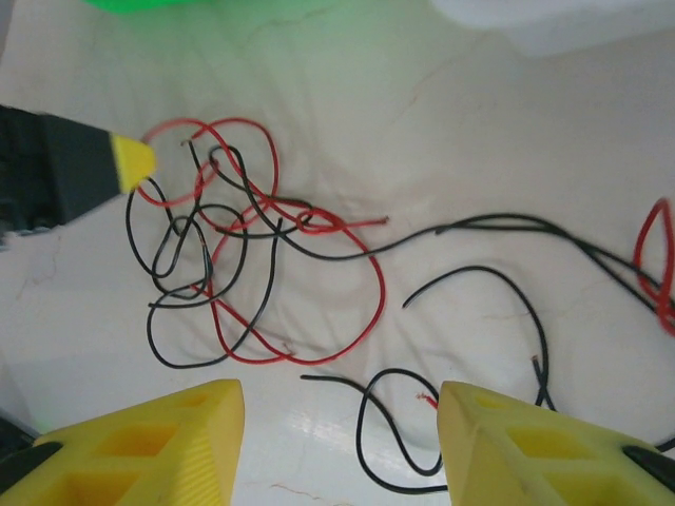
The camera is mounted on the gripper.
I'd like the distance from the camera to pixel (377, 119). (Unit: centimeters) Roughly 28.9 cm
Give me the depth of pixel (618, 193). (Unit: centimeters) Roughly 22.3 cm
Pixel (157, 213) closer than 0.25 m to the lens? No
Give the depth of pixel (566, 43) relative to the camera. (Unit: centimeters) Roughly 24.0 cm
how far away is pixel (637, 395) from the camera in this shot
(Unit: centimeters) Roughly 21.0 cm
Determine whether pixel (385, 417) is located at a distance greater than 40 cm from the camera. No
